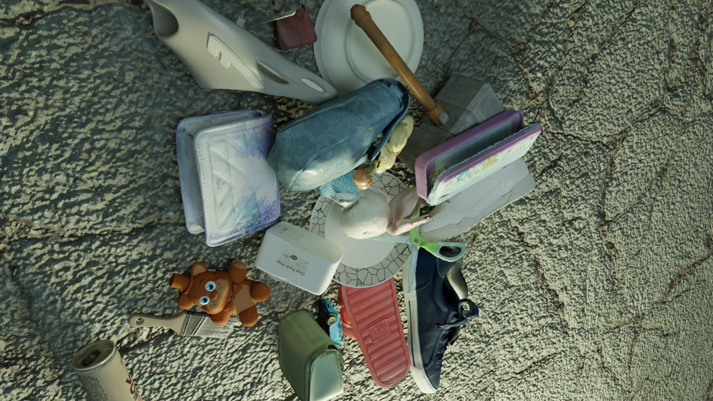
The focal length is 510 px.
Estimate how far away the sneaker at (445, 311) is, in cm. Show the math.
Edge pixels: (422, 248), (433, 393)
True size across the line of sight ≈ 25.4 cm
Size in pixels = √((433 - 422)² + (393 - 248)²) = 145 px
Distance = focal length × true size / size in pixels = 510 × 25.4 / 145 = 89.3 cm
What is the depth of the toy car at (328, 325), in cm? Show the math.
Edge pixels: (318, 299), (338, 347)
True size across the line of sight ≈ 8.5 cm
Size in pixels = √((338 - 318)² + (347 - 299)²) = 52 px
Distance = focal length × true size / size in pixels = 510 × 8.5 / 52 = 83.4 cm
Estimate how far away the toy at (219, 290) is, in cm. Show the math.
Edge pixels: (169, 286), (270, 292)
True size across the line of sight ≈ 13.9 cm
Size in pixels = √((270 - 169)² + (292 - 286)²) = 101 px
Distance = focal length × true size / size in pixels = 510 × 13.9 / 101 = 70.2 cm
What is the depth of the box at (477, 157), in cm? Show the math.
Edge pixels: (416, 191), (539, 123)
True size across the line of sight ≈ 20.8 cm
Size in pixels = √((539 - 416)² + (191 - 123)²) = 141 px
Distance = focal length × true size / size in pixels = 510 × 20.8 / 141 = 75.2 cm
